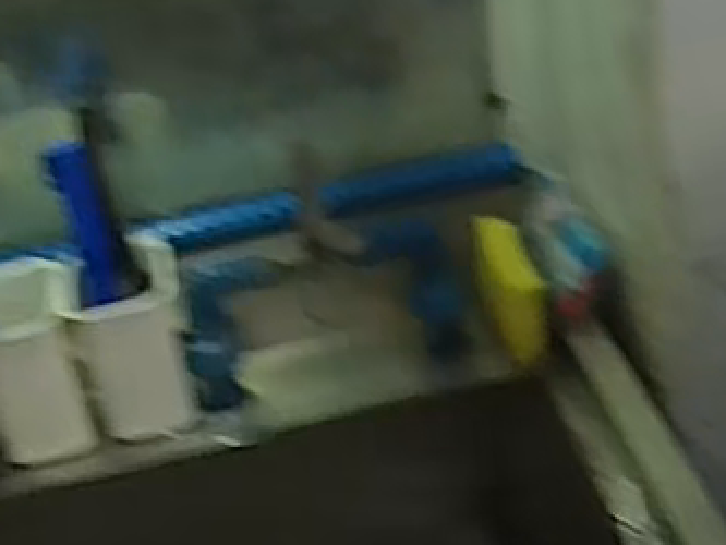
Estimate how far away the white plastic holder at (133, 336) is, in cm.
90.1
